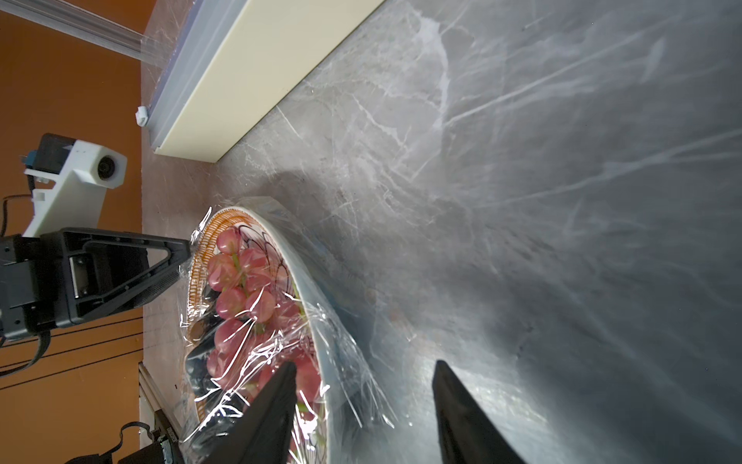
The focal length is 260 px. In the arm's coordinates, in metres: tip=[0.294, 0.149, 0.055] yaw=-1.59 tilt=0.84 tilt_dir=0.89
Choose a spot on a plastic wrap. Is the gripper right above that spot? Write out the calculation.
Plastic wrap: pixel (259, 318)
Going straight down, the gripper lands at: (425, 337)
Gap right in the image: about -0.091 m
Gap up in the image: about -0.002 m
Image right, in the arm's axes = (cos(yaw), sin(yaw)) = (cos(-1.59), sin(-1.59)) = (-0.019, -1.000)
Image up, in the arm's axes = (-sin(yaw), cos(yaw)) = (1.000, -0.019)
Move = gap right * image right + gap up * image up = -0.091 * (-0.019, -1.000) + (-0.002) * (1.000, -0.019) = (0.000, 0.091) m
Target = tip + move = (0.294, 0.149) + (0.000, 0.091) = (0.294, 0.240) m
Distance to move = sqrt(0.000^2 + 0.091^2) = 0.091 m
Lined up (within 0.02 m)? 0.091 >= 0.02, so no
